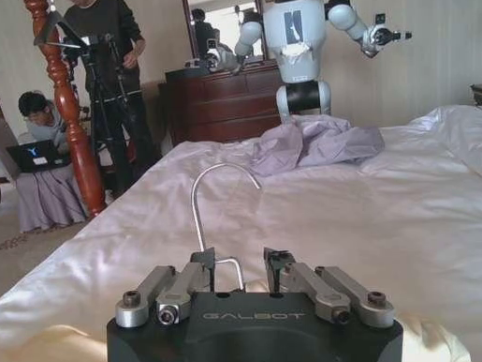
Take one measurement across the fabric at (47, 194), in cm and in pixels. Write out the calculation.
Actual span ≈ 43.2 cm
Edge pixels: (43, 170), (54, 225)
Span in pixels = sqrt((54 - 43)^2 + (225 - 170)^2) = 56 px
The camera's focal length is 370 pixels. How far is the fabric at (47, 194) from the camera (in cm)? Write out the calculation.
Distance from the camera = focal length * actual span / span in pixels = 370 * 43.2 / 56 = 285.4 cm
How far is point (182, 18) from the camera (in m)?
3.42
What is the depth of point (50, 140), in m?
2.68
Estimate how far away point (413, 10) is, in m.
3.06
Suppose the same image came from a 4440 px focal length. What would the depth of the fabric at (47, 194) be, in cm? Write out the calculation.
Distance from the camera = focal length * actual span / span in pixels = 4440 * 43.2 / 56 = 3425.1 cm
